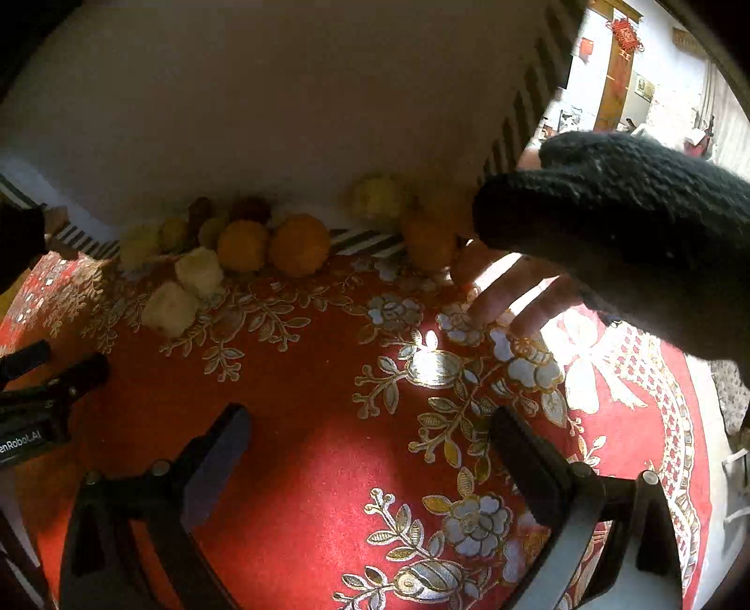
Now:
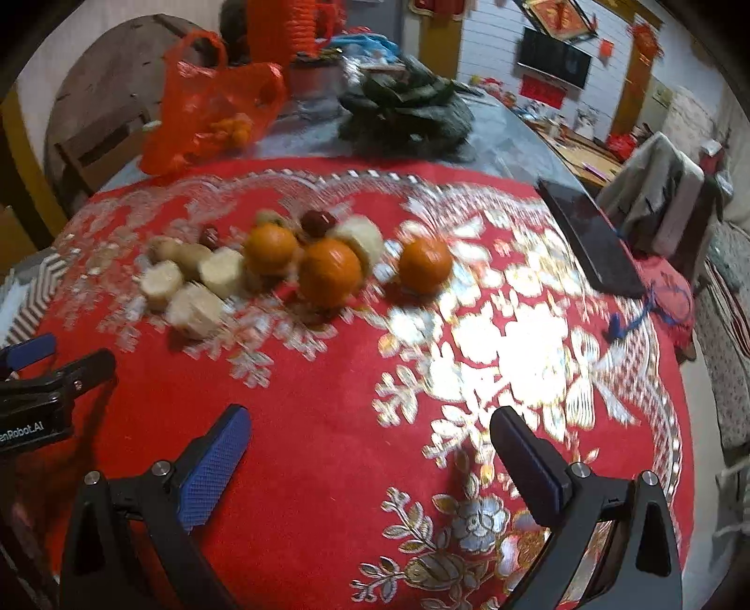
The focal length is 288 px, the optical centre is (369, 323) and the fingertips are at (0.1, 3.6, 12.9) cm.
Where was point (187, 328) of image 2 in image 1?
[161, 328]
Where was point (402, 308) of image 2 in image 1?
[380, 296]
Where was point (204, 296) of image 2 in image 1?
[179, 295]
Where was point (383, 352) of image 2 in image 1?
[361, 341]
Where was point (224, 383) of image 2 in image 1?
[197, 379]
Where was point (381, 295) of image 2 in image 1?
[358, 284]
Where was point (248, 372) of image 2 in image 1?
[219, 366]
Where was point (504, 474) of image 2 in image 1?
[501, 469]
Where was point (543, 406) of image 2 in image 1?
[541, 391]
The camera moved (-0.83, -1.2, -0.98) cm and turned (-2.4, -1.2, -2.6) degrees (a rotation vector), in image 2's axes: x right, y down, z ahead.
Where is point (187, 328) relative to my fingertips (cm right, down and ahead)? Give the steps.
Same point in image 1: (161, 328)
Lens distortion: too large to triangulate
Depth by eye ≈ 13.7 cm
Right of the camera ≈ -10.2 cm
Down from the camera ≈ 0.3 cm
From the fingertips = (right, down, depth) − fingertips = (-10.2, 0.3, 13.7) − (0.1, 3.6, 12.9) = (-10.3, -3.3, 0.8) cm
Between the fingers? no
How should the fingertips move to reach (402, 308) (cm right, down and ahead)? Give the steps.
Same point in image 1: (380, 296)
Lens distortion: small
With the camera's turn undone = (380, 296) rotated by (2.4, 1.2, 2.6) degrees = (388, 284)
Disparity in y = 284 − 308 = -24 px
Pixels from centre = 284 − 323 = -39 px
Depth = (focal length × move down − pixels from centre × move ahead) / disparity = (288 × (-1.2) − (-39) × (-0.98)) / (-24) = (-345.6 − 38.22) / (-24) = -383.82 / (-24) = 16.0 cm
Right of the camera = (x − centre x) × depth / focal length = (402 − 369) × 16.0 / 288 = 1.8 cm
Down from the camera = (y − centre y) × depth / focal length = (308 − 323) × 16.0 / 288 = -0.8 cm
From the fingertips = (right, down, depth) − fingertips = (1.8, -0.8, 16.0) − (0.1, 3.6, 12.9) = (1.7, -4.4, 3.1) cm
Between the fingers? no
